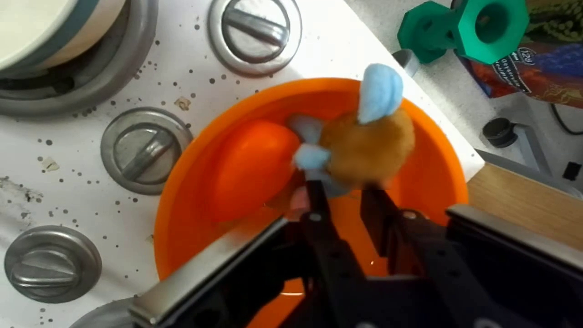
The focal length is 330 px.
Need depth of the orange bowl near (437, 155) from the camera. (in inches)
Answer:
It's roughly 6.8 inches from the lens.
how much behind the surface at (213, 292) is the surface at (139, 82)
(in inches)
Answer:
The surface at (139, 82) is 4.1 inches farther back.
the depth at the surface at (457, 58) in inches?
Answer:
The surface at (457, 58) sits about 32.8 inches away.
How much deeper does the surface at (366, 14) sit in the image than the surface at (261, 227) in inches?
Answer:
That's about 25.6 inches.
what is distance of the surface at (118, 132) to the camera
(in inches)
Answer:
It's roughly 7.6 inches from the lens.
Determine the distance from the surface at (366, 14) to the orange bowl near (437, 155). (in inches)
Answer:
roughly 27.1 inches
